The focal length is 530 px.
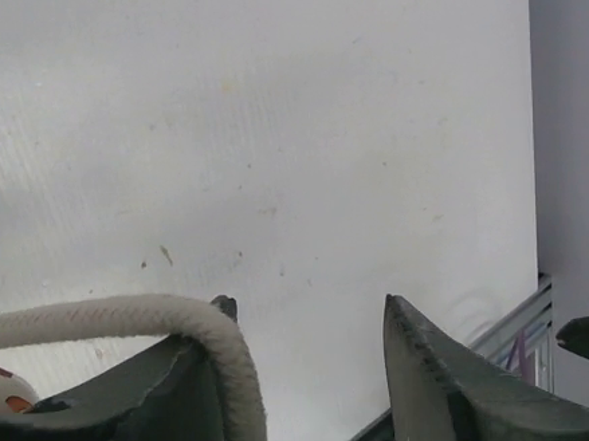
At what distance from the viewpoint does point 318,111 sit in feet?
1.339

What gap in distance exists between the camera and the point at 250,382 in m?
0.121

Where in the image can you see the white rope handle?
(85, 317)

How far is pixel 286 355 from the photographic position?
41.6cm

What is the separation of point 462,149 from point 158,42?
33.0cm

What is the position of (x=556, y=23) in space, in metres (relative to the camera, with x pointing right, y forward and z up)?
(0.304, 0.604, 0.229)

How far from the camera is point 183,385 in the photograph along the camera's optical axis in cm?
8.6

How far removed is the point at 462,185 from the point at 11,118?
0.415 m

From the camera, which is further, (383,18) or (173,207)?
(383,18)

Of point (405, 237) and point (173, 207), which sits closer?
point (173, 207)

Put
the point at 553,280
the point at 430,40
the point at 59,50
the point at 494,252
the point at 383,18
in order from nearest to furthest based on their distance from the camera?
the point at 59,50, the point at 383,18, the point at 430,40, the point at 494,252, the point at 553,280

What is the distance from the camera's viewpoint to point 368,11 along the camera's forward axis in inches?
16.82

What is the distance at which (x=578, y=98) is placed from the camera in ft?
2.008

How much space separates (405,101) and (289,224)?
164 mm

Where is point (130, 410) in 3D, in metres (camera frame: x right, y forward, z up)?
(-0.022, 0.070, -0.025)

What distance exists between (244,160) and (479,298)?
35.5cm

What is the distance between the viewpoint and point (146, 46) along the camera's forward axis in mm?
319

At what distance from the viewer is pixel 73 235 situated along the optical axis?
12.00 inches
